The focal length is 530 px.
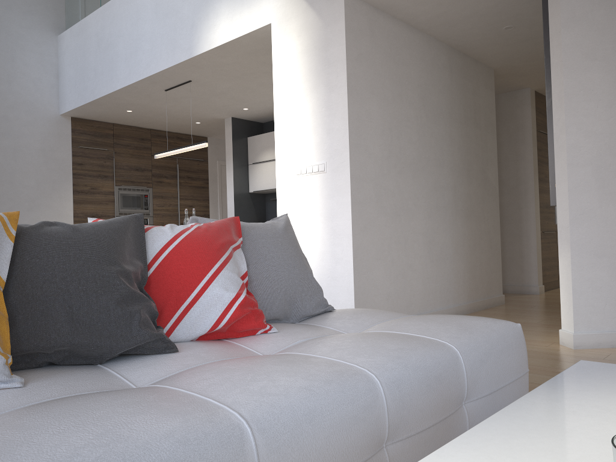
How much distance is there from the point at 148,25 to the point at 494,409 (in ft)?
17.1

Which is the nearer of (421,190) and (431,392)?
(431,392)

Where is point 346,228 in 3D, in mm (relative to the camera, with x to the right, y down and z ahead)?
(272, -19, 3801)

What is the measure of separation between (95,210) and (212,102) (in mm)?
2283

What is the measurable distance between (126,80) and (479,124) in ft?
12.5

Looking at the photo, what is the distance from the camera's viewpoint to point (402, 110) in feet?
14.2

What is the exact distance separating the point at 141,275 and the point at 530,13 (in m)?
4.00

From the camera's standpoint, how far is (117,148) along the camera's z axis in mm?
7632

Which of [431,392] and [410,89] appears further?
[410,89]

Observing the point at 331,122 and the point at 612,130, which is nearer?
the point at 612,130

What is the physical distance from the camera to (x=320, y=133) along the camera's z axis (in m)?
3.96

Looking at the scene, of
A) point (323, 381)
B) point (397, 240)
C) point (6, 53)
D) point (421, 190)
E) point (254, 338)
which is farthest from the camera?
point (6, 53)

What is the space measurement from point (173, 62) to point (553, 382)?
196 inches

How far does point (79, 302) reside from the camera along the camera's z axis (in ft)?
4.47

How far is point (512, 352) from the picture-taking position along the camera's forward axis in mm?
1832

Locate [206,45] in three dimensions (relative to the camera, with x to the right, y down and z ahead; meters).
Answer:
(-0.93, -1.70, 4.89)

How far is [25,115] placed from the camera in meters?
6.73

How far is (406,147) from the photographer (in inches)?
171

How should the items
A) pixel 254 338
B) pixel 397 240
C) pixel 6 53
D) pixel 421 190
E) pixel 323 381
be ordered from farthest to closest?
pixel 6 53
pixel 421 190
pixel 397 240
pixel 254 338
pixel 323 381

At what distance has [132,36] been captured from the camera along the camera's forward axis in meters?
5.77

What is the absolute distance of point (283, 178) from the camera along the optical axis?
166 inches

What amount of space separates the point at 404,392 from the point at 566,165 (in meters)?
2.60

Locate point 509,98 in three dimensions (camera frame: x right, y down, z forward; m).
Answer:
(2.50, -1.65, 6.62)
